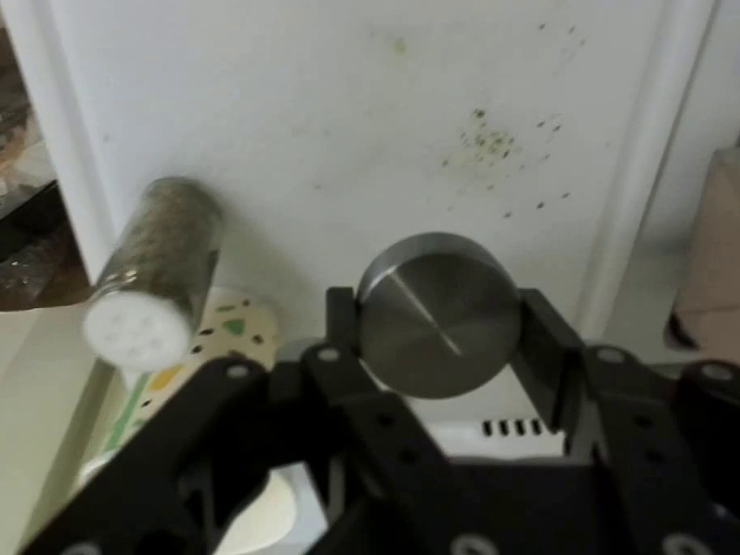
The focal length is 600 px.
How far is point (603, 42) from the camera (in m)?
0.25
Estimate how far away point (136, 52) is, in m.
0.25
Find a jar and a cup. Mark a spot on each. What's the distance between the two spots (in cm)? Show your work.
Jar: at (163, 250), depth ≈ 23.4 cm
Cup: at (236, 327), depth ≈ 29.6 cm
Gap in the image plane ≈ 4.2 cm
Depth gap = 29.6 − 23.4 = 6.2 cm
Distance = √(gap in the image plane² + depth gap²) = √(4.2² + 6.2²) = 7.5 cm
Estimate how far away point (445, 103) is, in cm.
26.1
